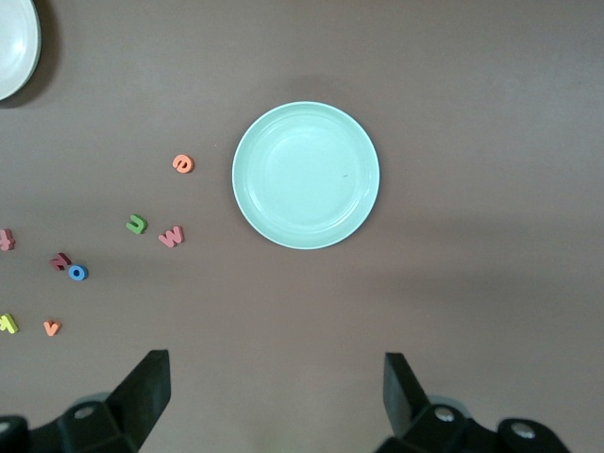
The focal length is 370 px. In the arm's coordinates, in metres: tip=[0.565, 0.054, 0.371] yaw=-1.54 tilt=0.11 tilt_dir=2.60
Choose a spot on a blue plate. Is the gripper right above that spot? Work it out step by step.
Blue plate: at (307, 167)
Where the gripper would land: (310, 215)
Offset right in the picture ~ -0.004 m
Offset up in the picture ~ 0.069 m
Picture right, in the arm's axes = (cos(yaw), sin(yaw)) = (cos(-1.54), sin(-1.54)) = (0.031, -1.000)
Picture up, in the arm's axes = (-sin(yaw), cos(yaw)) = (1.000, 0.031)
Move = offset right * picture right + offset up * picture up = -0.004 * (0.031, -1.000) + 0.069 * (1.000, 0.031) = (0.069, 0.006) m
Goal = tip + move = (0.565, 0.054) + (0.069, 0.006) = (0.634, 0.060) m
Distance to move = sqrt(0.069**2 + 0.006**2) = 0.069 m
Lined up (within 0.02 m)? 0.069 >= 0.02, so no
